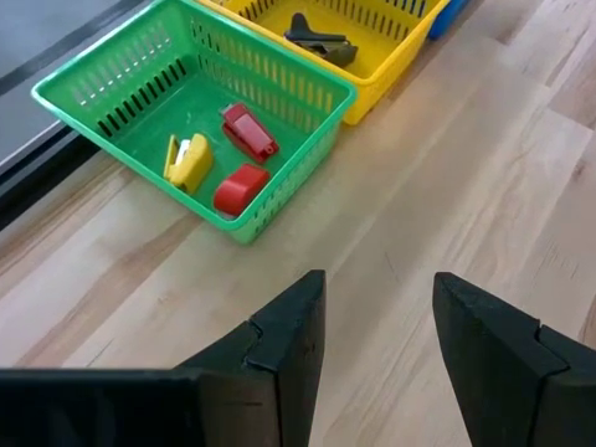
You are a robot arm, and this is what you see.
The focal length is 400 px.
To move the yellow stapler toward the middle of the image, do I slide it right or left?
right
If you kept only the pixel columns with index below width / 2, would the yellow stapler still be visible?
yes
